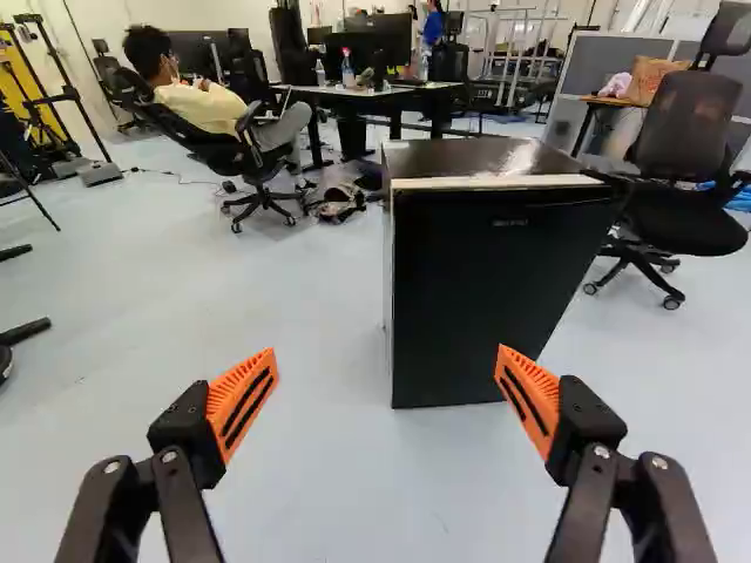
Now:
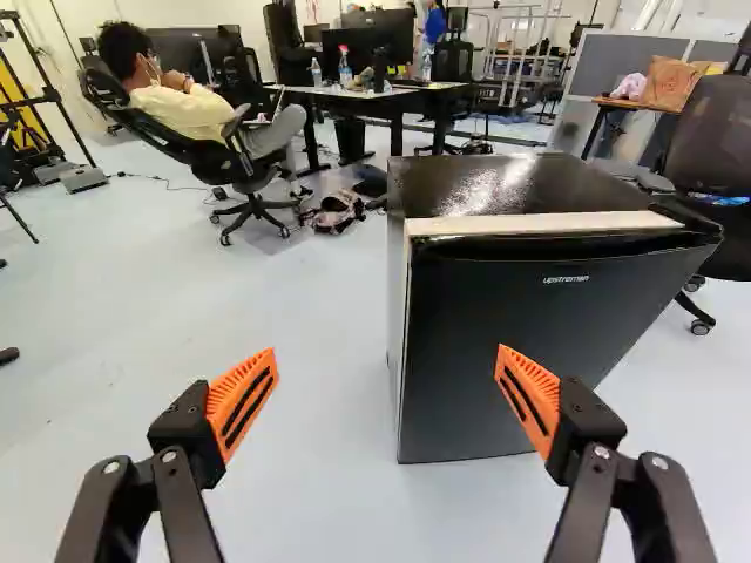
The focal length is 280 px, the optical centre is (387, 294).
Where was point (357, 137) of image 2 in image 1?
[358, 136]
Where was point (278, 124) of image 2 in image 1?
[286, 120]
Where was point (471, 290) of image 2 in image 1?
[439, 233]
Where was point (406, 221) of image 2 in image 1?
[391, 181]
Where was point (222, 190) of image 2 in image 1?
[231, 183]
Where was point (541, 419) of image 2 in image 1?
on the gripper
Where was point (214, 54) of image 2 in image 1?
[223, 56]
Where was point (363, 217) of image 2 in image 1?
[363, 208]
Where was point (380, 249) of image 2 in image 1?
[378, 234]
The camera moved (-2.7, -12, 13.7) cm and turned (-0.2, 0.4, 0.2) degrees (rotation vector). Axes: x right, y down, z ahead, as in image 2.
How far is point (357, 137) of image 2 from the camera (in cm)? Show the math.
Match in image 1: (358, 136)
Lens distortion: small
With the camera's turn undone = (358, 136) rotated by (0.2, -0.4, -0.2) degrees = (355, 135)
Parallax in x = 355 − 357 = -2 px, too small to triangulate
Depth by eye ≈ 326.6 cm
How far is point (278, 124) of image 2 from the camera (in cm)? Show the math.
Match in image 1: (286, 120)
Lens distortion: small
With the camera's turn undone = (286, 120) rotated by (0.2, -0.4, -0.2) degrees = (283, 119)
Parallax in x = 283 − 278 = 5 px, too small to triangulate
Depth by eye ≈ 144.2 cm
